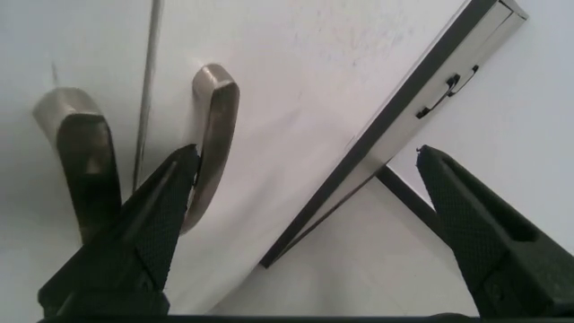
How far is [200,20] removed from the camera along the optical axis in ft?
0.355

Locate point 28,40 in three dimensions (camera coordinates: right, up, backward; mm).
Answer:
(-67, 32, -76)

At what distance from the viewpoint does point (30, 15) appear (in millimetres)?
74

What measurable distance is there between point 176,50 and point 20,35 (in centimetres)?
4.5

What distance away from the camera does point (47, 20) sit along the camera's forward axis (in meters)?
0.076

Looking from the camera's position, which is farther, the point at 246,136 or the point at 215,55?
the point at 246,136

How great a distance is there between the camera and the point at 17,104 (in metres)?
0.085

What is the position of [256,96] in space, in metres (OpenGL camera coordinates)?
(-0.016, 0.038, -0.169)

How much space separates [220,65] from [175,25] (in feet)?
0.097

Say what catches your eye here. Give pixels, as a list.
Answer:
- door handle [215,126]

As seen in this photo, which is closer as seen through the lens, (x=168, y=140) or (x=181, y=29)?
(x=181, y=29)

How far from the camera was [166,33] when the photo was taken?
0.102 metres

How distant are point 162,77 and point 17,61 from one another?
4.3 centimetres

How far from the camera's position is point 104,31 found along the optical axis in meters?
0.088

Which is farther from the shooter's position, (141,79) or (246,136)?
(246,136)

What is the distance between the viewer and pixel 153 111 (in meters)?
0.122

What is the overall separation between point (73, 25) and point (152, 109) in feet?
0.143

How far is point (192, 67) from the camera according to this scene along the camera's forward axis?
0.396ft
